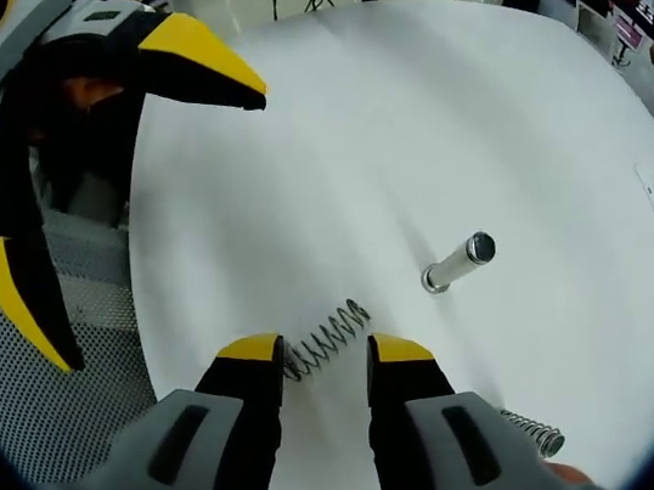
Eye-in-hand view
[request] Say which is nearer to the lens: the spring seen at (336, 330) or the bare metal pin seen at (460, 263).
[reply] Going with the bare metal pin.
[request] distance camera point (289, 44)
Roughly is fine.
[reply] The depth is 22cm.
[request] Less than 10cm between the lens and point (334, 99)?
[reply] No.
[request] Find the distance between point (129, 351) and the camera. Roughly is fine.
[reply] 13cm or so.
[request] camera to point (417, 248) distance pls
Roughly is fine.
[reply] Looks like 13cm.
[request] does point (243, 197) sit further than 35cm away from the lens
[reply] No.
